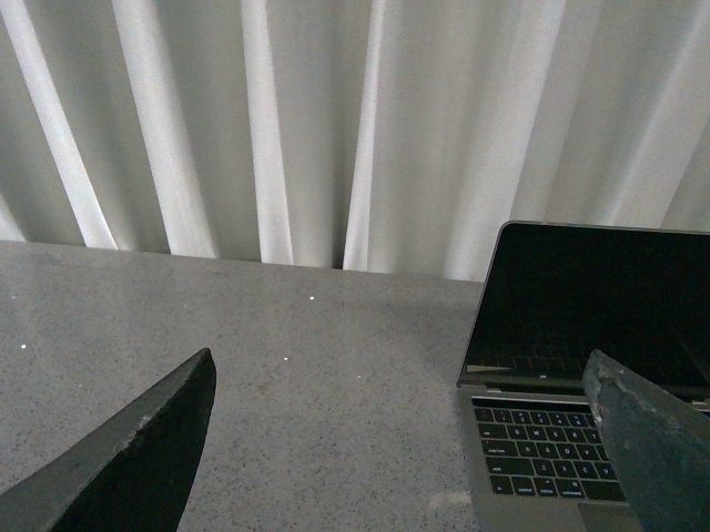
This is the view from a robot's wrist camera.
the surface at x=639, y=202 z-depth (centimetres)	57.3
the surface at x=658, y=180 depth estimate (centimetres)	55.4
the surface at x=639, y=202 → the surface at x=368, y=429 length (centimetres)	45.7
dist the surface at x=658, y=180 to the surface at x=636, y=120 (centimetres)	8.3
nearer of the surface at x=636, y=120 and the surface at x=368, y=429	surface at x=368, y=429
